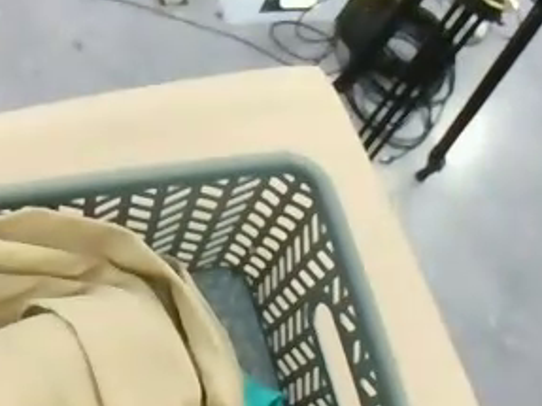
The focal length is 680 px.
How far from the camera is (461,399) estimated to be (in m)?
0.45

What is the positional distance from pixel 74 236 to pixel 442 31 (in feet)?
3.22

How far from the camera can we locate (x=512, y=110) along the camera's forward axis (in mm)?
1929

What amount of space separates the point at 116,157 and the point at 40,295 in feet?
0.60

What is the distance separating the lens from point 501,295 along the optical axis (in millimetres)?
1596

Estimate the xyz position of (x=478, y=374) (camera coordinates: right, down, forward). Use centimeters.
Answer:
(47.2, 38.4, 147.3)

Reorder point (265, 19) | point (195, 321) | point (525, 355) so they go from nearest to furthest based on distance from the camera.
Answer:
point (195, 321) → point (525, 355) → point (265, 19)

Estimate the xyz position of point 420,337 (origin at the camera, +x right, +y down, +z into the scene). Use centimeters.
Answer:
(10.4, 9.2, 46.4)

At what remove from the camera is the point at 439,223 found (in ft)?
5.39

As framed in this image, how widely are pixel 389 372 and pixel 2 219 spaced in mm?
186

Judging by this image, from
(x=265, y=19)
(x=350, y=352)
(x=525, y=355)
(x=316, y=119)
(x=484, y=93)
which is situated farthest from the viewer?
(x=265, y=19)

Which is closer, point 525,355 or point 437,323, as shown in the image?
point 437,323

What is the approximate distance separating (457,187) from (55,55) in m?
1.04

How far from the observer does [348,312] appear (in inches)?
12.97

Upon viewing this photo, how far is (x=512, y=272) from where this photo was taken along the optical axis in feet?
5.38

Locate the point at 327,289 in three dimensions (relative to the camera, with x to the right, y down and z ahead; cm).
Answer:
(2.9, 4.4, 34.6)

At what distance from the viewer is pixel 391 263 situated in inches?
19.05

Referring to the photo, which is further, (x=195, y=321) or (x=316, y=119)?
(x=316, y=119)

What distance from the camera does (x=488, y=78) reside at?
4.482 ft

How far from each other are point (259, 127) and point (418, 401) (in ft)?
0.74

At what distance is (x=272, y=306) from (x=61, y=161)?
172mm

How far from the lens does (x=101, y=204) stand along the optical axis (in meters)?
0.32
